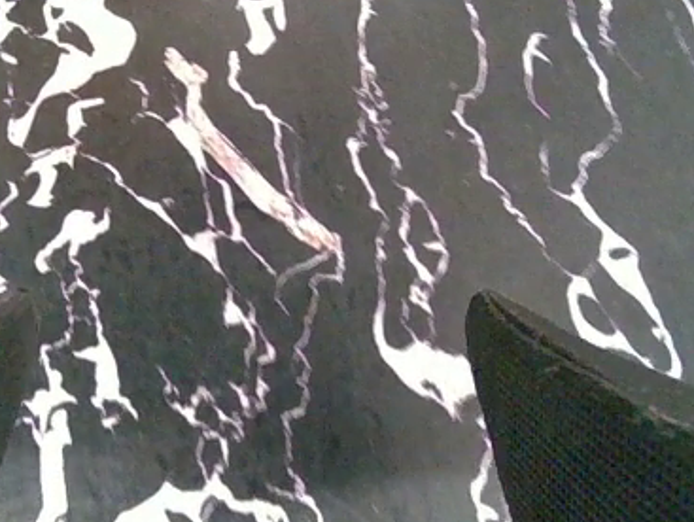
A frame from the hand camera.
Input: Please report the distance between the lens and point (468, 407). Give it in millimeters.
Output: Roughly 201 millimeters.
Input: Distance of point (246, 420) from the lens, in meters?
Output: Roughly 0.191 meters.
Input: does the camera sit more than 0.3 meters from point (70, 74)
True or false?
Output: False.
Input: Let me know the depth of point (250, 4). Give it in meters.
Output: Roughly 0.219 meters.
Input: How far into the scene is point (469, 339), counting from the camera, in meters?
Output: Roughly 0.156 meters.
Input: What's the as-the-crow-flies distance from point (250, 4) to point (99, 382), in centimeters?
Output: Roughly 11.9 centimeters.
